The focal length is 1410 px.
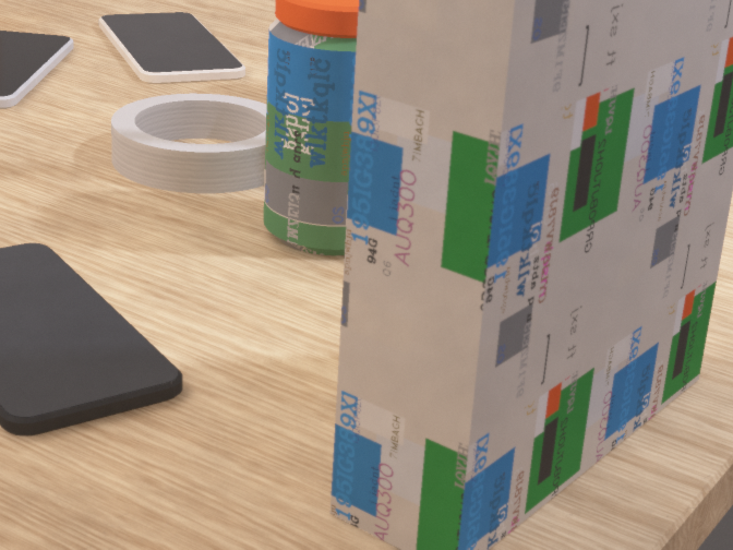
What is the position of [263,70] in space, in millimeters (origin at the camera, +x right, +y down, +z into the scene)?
(-72, -143, 985)

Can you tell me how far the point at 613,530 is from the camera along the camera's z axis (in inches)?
19.84

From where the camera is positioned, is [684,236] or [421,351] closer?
[421,351]

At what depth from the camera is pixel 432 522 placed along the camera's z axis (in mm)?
472

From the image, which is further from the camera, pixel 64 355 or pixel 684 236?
pixel 64 355

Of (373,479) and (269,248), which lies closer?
(373,479)

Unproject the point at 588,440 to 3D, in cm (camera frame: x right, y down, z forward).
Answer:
(8.4, 6.2, 53.0)

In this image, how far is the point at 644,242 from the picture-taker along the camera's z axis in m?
0.52

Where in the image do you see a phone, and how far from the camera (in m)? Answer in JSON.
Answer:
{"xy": [38, 339], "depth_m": 0.593}

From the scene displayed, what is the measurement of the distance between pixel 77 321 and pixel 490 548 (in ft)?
0.72

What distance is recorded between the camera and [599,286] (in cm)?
49.5

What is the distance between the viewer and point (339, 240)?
69.8cm

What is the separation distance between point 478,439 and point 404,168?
9.2cm

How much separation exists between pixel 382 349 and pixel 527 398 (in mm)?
54

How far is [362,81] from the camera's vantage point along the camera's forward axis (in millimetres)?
433

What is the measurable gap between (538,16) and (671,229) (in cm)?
15.6

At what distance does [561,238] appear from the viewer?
1.506ft

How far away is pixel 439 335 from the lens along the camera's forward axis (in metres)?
0.45
